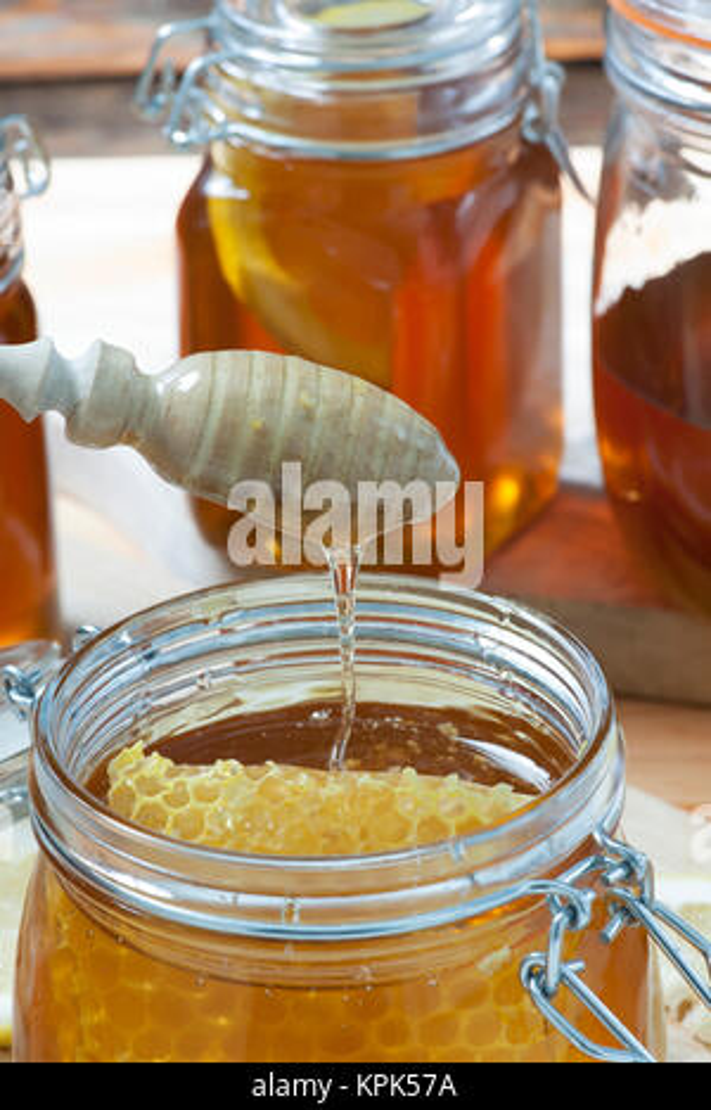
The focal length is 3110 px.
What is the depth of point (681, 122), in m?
0.674
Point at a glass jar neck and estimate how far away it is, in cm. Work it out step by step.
Location: (306, 667)
Edge pixels: (36, 767), (619, 738)
Span in pixels = √((619 - 36)² + (767 - 738)²) = 584 px
Actual span ≈ 9.6 cm
Distance = focal length × actual span / span in pixels = 3110 × 9.6 / 584 = 51.1 cm
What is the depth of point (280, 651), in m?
0.538
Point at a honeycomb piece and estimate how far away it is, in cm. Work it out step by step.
Location: (299, 805)
Edge pixels: (110, 795), (517, 809)
Span in pixels = √((517 - 110)² + (809 - 795)²) = 407 px
Actual span ≈ 6.5 cm
Distance = focal length × actual span / span in pixels = 3110 × 6.5 / 407 = 49.7 cm
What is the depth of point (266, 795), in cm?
49.8
